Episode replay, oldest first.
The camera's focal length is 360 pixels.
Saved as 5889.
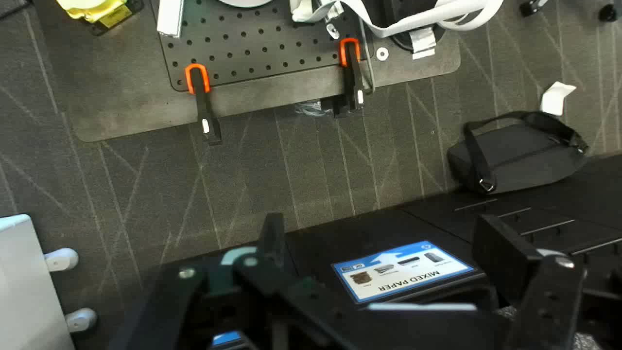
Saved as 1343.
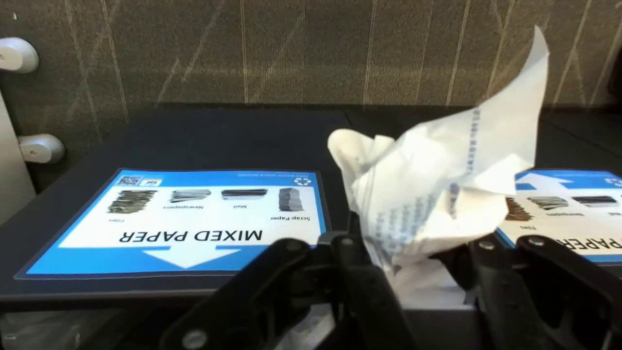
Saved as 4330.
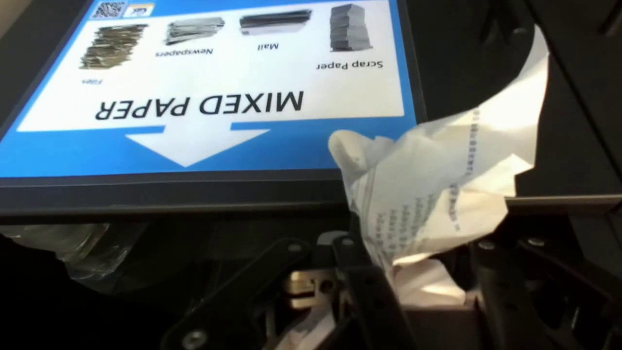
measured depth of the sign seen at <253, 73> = 0.250 metres
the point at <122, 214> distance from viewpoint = 0.206 metres
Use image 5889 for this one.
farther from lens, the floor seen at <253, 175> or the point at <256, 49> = the floor seen at <253, 175>
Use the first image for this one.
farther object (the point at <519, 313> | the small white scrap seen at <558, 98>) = the small white scrap seen at <558, 98>
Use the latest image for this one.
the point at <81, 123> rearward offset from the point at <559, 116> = 0.034 metres
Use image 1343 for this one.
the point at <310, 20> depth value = 0.733 metres
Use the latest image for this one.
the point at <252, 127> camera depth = 0.222 metres
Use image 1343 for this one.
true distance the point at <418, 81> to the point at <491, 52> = 0.165 metres
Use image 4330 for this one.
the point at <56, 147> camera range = 0.231 metres
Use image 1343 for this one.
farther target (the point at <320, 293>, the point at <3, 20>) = the point at <3, 20>
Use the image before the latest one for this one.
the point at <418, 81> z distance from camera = 0.801 metres
